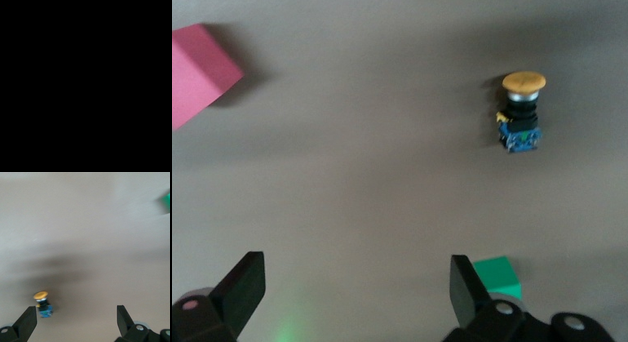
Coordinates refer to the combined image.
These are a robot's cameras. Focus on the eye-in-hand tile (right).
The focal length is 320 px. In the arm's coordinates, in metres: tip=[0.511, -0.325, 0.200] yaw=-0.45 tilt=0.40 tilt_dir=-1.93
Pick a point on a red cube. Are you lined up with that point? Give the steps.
Red cube: at (180, 73)
Spot straight below the gripper: (360, 123)
Offset right in the picture ≈ -0.139 m
Offset up in the picture ≈ 0.074 m
Picture right, in the arm's axes = (cos(yaw), sin(yaw)) = (cos(-0.45), sin(-0.45)) = (0.900, -0.435)
Picture up, in the arm's axes = (-sin(yaw), cos(yaw)) = (0.435, 0.900)
Move = offset right × picture right + offset up × picture up = -0.139 × (0.900, -0.435) + 0.074 × (0.435, 0.900) = (-0.093, 0.127) m
Goal = tip + move = (0.511, -0.325) + (-0.093, 0.127) = (0.418, -0.198) m
Length of the move = √((-0.093)² + 0.127²) = 0.157 m
Lined up (within 0.02 m)? 0.157 ≥ 0.02, so no
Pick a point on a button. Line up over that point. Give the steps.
Button: at (519, 111)
Spot straight below the gripper: (360, 123)
Offset right in the picture ≈ 0.163 m
Offset up in the picture ≈ 0.017 m
Picture right, in the arm's axes = (cos(yaw), sin(yaw)) = (cos(-0.45), sin(-0.45)) = (0.900, -0.435)
Picture up, in the arm's axes = (-sin(yaw), cos(yaw)) = (0.435, 0.900)
Move = offset right × picture right + offset up × picture up = 0.163 × (0.900, -0.435) + 0.017 × (0.435, 0.900) = (0.154, -0.056) m
Goal = tip + move = (0.511, -0.325) + (0.154, -0.056) = (0.665, -0.381) m
Length of the move = √(0.154² + (-0.056)²) = 0.164 m
Lined up already (within 0.02 m)? 0.164 ≥ 0.02, so no
